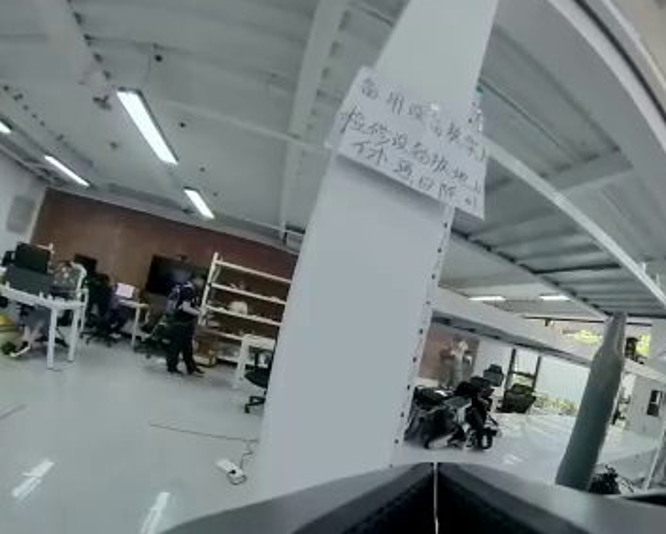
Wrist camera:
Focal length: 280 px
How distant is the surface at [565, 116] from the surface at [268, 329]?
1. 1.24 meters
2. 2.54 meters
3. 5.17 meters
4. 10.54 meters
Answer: 3. 5.17 meters
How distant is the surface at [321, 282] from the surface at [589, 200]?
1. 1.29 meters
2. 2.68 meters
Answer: 2. 2.68 meters
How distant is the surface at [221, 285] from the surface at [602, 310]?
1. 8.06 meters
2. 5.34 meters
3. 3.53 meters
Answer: 2. 5.34 meters
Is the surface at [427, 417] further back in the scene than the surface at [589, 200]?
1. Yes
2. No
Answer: 2. No
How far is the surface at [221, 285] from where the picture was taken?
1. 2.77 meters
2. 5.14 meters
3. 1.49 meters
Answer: 2. 5.14 meters
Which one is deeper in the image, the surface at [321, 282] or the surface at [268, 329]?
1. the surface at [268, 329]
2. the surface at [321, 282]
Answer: 1. the surface at [268, 329]
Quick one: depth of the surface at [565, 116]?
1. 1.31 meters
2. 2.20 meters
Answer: 1. 1.31 meters
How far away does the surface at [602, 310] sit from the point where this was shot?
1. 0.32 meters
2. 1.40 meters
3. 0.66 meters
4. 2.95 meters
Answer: 2. 1.40 meters
